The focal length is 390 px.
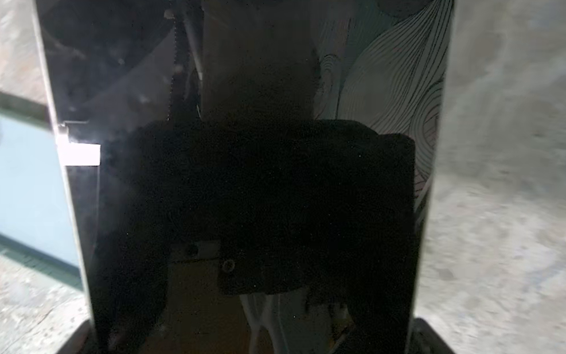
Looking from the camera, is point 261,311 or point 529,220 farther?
point 529,220

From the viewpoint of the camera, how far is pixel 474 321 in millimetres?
168

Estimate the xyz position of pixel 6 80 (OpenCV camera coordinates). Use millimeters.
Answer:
(-149, -49, 192)

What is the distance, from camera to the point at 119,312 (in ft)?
0.278

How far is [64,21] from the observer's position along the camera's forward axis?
6.0 cm

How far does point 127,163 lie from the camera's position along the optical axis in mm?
71

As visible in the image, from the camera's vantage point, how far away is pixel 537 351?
0.166 meters

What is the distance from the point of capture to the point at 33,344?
8.88 inches

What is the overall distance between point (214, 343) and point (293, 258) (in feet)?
0.087

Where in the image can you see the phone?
(240, 50)

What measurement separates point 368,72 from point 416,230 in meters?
0.032

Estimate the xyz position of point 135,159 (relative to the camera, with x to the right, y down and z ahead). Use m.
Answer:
(-0.028, -0.003, 0.071)

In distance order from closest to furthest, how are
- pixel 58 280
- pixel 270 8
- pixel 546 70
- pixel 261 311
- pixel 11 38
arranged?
pixel 270 8, pixel 261 311, pixel 546 70, pixel 11 38, pixel 58 280

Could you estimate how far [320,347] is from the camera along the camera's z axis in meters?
0.091

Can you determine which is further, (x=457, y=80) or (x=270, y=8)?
(x=457, y=80)

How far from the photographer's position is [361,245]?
8.2 cm

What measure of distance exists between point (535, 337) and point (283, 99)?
0.494 feet

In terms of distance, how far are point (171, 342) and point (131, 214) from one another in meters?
0.030
